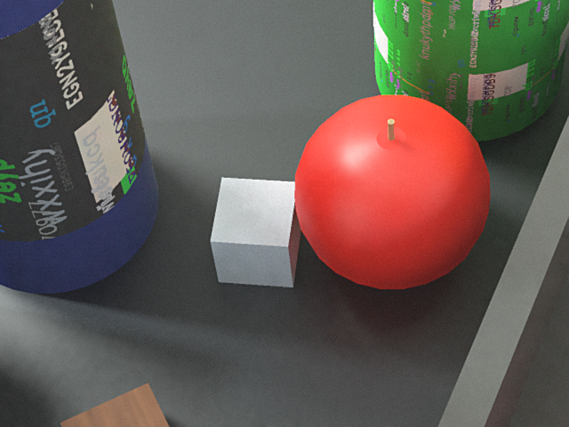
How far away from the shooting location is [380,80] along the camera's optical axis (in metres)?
0.625

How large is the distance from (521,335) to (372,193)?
0.082 metres

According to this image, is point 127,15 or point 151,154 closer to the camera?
point 151,154

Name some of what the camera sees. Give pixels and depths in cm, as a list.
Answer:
- block (256,232): 56.5 cm

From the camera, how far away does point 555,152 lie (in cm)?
52.3

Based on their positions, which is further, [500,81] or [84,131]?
[500,81]

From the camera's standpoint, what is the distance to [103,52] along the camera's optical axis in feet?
1.674

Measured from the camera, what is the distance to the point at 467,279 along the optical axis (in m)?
0.582

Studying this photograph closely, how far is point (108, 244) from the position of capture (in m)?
0.579

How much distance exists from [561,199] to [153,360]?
6.88 inches

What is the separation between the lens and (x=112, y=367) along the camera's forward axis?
57.1 centimetres

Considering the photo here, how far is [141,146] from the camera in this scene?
1.885 feet

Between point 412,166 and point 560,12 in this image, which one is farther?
point 560,12

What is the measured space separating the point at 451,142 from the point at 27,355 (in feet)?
0.623

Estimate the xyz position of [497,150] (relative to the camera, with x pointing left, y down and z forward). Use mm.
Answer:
(-92, -27, 617)

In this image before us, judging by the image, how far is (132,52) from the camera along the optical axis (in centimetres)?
66.3

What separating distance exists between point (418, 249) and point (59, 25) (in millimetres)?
157

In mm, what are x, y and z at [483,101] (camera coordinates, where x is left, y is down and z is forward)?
(-82, -46, 591)
